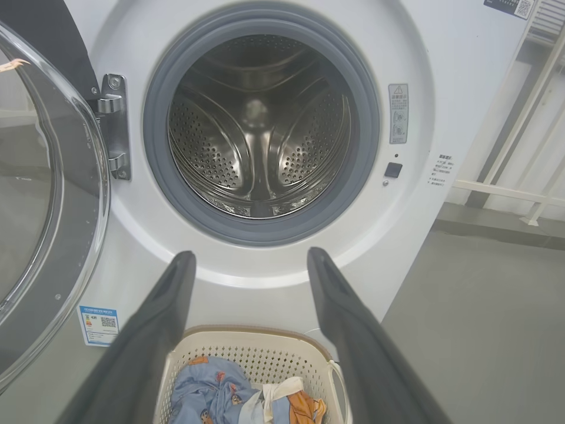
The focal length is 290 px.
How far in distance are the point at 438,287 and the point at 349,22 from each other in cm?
97.2

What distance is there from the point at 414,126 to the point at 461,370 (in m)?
0.660

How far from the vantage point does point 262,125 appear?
2.479ft

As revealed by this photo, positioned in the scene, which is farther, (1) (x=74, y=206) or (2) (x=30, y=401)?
(2) (x=30, y=401)

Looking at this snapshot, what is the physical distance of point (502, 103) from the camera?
1.394 meters

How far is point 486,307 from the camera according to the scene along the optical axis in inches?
39.58

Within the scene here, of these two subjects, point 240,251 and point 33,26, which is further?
point 240,251

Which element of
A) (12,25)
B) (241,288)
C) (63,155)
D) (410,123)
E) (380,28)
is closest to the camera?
(12,25)

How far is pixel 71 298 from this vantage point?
0.243 meters

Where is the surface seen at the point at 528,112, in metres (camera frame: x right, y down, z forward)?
(1.135, -0.461, 1.398)

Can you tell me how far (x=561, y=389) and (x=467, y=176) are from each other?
1.060 m

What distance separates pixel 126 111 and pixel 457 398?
34.44 inches

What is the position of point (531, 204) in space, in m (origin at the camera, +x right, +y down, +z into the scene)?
(1.340, -0.039, 1.616)

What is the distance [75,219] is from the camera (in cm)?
27.3

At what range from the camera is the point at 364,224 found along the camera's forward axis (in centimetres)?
50.4

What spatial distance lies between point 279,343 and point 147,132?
1.433ft

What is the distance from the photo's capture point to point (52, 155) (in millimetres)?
259

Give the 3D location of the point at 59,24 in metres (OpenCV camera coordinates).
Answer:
(-0.207, -0.176, 0.253)

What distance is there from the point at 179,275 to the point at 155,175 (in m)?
0.375

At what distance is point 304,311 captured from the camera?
55.9 cm

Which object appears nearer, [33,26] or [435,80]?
[33,26]

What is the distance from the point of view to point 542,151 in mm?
1484

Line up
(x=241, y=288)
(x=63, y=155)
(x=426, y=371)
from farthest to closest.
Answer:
1. (x=426, y=371)
2. (x=241, y=288)
3. (x=63, y=155)
